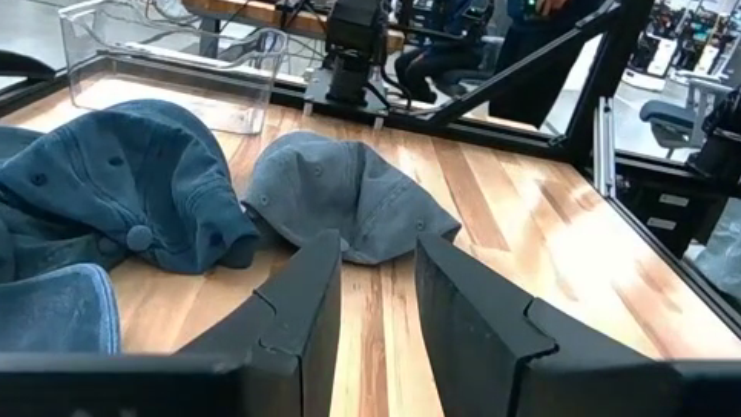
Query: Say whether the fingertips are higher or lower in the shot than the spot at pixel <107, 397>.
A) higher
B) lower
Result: A
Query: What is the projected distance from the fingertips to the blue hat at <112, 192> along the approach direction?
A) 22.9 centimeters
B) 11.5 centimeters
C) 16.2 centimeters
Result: A
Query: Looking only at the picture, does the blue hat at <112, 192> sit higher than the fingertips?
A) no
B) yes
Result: B
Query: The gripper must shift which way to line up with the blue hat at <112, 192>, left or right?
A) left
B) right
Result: A
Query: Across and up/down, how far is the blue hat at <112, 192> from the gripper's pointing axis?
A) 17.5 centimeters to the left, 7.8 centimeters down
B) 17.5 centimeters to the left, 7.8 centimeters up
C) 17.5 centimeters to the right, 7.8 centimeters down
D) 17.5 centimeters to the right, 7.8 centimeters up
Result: A
